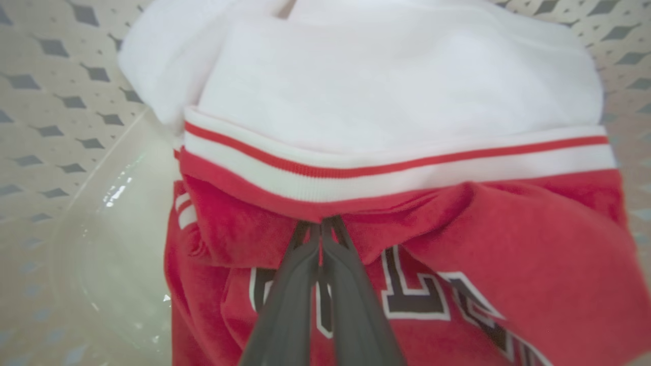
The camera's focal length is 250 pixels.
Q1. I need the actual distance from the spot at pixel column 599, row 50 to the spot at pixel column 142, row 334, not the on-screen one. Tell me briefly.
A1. 34.0 cm or so.

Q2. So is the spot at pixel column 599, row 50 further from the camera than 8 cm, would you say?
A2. Yes

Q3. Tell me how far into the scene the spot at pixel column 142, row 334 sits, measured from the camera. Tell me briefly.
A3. It's roughly 11.7 cm from the lens.

